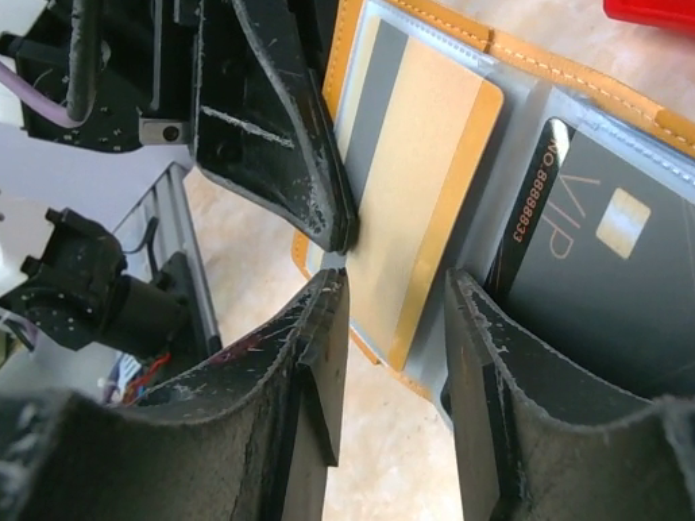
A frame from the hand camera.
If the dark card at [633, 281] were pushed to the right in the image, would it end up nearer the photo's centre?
no
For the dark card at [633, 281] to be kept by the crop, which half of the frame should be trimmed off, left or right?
left
